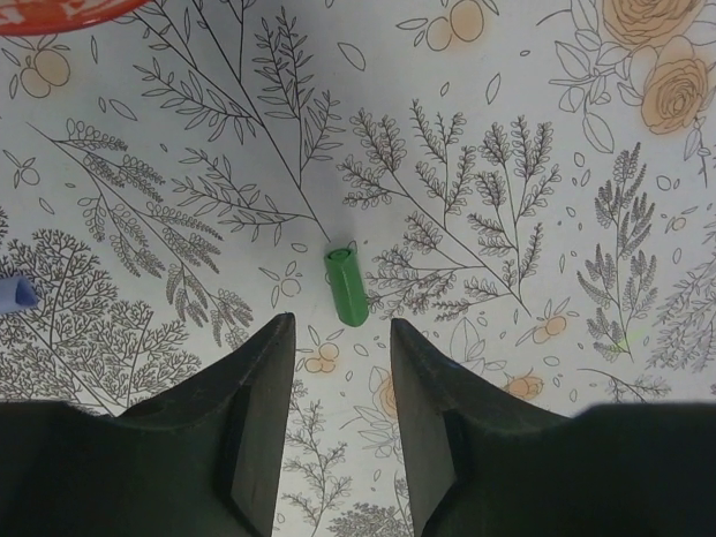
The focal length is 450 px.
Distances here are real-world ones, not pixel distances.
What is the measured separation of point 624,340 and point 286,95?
197 millimetres

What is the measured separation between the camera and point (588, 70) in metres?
0.16

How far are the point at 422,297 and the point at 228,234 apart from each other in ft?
0.28

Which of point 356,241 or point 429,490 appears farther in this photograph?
point 356,241

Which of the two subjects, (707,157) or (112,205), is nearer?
(112,205)

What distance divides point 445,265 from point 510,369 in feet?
0.23

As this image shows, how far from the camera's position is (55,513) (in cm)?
3.4

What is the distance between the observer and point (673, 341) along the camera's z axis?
23.2cm

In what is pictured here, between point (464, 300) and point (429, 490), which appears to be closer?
point (429, 490)

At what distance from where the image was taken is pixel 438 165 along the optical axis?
0.17 m

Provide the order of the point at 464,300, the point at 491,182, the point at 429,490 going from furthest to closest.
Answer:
the point at 464,300 → the point at 491,182 → the point at 429,490

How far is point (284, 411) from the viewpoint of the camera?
0.13 meters

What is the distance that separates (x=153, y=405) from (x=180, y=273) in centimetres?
10.3

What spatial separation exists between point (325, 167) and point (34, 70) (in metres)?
0.10

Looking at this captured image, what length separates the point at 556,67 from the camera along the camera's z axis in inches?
6.30

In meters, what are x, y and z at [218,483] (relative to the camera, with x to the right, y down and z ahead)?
(-0.020, 0.031, 0.064)

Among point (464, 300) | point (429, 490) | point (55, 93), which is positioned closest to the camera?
point (429, 490)

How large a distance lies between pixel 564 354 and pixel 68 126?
22.9 centimetres

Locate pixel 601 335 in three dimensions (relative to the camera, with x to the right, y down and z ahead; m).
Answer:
(0.119, 0.033, 0.222)

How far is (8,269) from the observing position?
15.9 cm

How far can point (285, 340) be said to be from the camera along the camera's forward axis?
0.13m

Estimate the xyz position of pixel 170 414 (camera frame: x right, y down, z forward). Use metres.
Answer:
(-0.030, 0.023, 0.070)

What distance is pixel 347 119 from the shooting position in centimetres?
15.6
